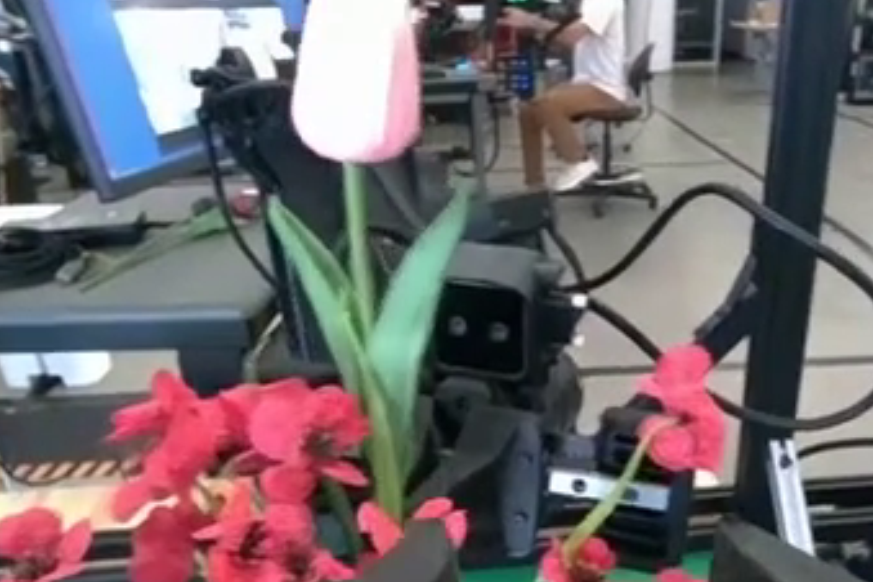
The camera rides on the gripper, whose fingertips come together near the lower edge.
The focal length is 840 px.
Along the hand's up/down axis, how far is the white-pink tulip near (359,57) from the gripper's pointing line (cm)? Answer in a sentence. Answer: The TCP, moving up or down in the tool frame to center on the white-pink tulip near (359,57), needs to go 6.6 centimeters up.
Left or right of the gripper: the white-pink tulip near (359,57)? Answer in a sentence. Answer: With the gripper as reference, the white-pink tulip near (359,57) sits to the left.
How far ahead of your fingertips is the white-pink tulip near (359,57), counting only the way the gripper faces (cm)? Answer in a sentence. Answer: The forward offset of the white-pink tulip near (359,57) from the gripper's fingertips along the approach axis is 9.8 centimeters.
